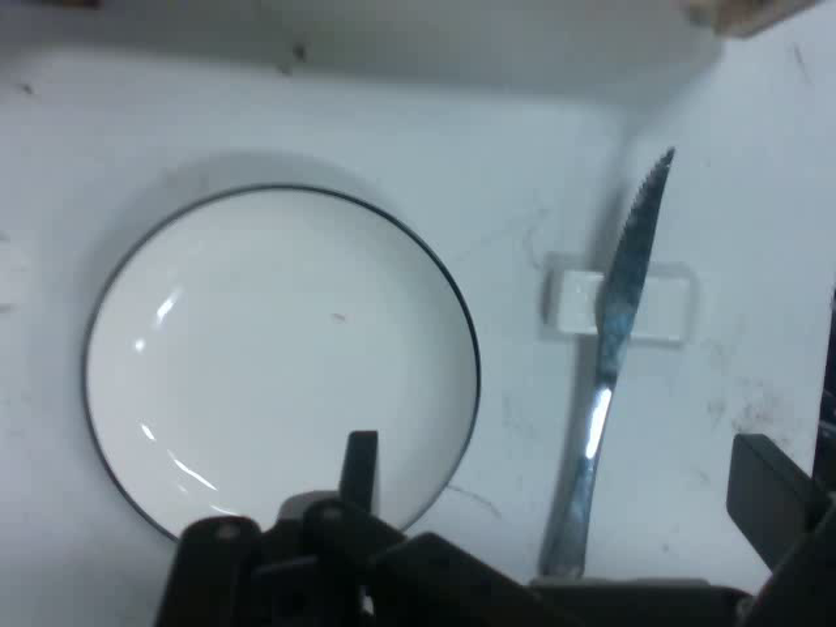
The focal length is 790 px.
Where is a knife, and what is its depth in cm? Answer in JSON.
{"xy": [608, 379], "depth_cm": 38.6}
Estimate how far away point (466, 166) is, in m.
0.381
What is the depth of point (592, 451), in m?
0.393
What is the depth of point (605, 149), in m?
0.383
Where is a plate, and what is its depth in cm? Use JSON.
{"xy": [281, 359], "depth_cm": 38.1}
